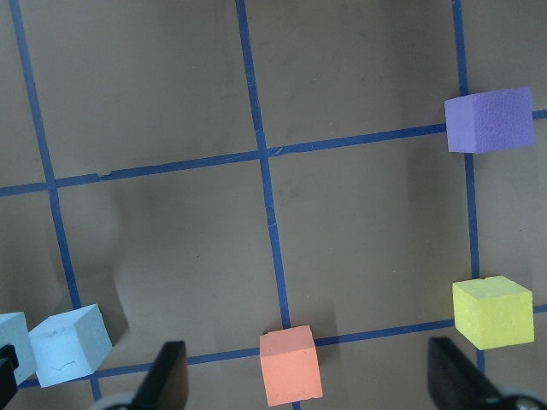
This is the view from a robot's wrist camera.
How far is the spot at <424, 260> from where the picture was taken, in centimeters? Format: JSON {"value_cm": 48.2}
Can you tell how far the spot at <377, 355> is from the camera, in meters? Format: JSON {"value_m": 0.498}
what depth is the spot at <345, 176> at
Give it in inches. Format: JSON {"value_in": 18.3}
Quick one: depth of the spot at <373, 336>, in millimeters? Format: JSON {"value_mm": 494}
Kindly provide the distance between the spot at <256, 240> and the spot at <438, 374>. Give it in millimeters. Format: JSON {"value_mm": 346}
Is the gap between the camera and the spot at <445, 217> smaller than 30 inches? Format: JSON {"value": true}
